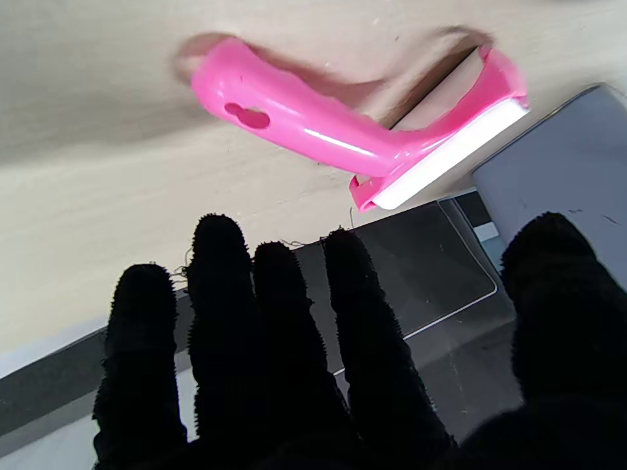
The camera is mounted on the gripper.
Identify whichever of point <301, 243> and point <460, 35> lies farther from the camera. point <301, 243>
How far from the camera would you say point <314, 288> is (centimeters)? 46.9 cm
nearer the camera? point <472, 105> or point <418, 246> point <472, 105>
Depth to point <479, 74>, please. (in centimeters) 16.7 cm
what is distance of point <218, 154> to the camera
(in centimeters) 18.5 cm
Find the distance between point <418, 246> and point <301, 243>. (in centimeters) 21.6 cm
